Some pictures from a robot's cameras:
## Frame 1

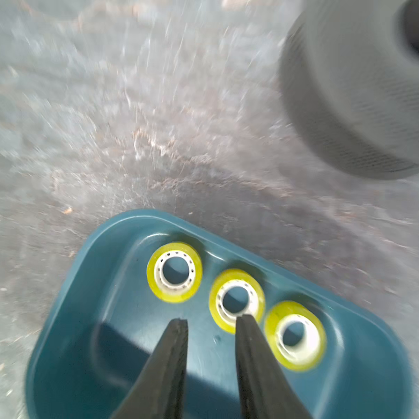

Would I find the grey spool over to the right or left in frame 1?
Right.
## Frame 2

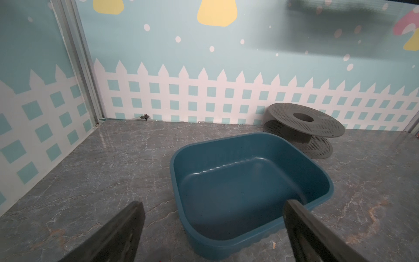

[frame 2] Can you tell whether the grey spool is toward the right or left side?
Right.
